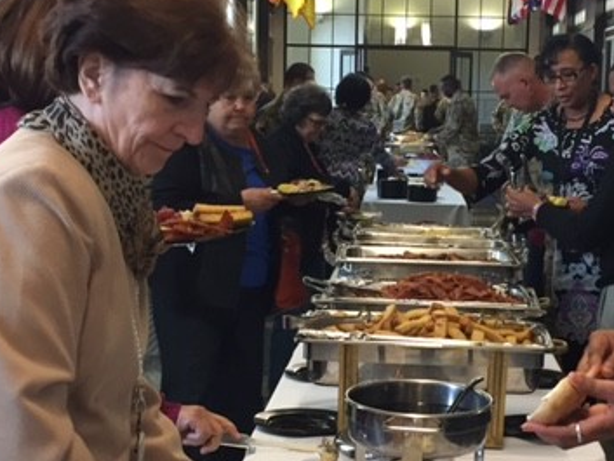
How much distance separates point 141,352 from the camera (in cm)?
143

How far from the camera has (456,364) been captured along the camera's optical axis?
7.21ft

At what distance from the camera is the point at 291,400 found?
96.9 inches

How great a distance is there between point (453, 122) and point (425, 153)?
0.38 metres

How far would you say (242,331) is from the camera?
157 inches

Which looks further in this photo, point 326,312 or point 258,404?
point 258,404

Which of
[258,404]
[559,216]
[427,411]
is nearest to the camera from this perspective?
[427,411]

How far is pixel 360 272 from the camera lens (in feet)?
11.9

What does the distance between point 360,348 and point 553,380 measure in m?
0.63

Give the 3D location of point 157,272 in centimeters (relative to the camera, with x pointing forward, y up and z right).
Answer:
(358, -13, -46)

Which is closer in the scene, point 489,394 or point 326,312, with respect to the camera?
point 489,394

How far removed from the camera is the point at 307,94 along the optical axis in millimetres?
5208

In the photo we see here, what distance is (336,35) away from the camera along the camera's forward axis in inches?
856

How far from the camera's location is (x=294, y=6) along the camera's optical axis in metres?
15.4

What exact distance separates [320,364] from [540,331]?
48cm

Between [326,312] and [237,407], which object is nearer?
[326,312]

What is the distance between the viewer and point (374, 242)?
441 centimetres

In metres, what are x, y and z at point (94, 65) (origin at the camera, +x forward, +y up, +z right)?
(1.27, 0.18, -0.23)

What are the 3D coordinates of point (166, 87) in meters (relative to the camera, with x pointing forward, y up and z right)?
(1.26, 0.16, -0.15)

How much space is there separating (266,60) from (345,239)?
15.9 meters

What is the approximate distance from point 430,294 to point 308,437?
98cm

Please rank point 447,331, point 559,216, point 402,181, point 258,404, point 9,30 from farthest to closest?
point 402,181 > point 258,404 > point 559,216 > point 447,331 > point 9,30

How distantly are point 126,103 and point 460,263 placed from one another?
2513 millimetres
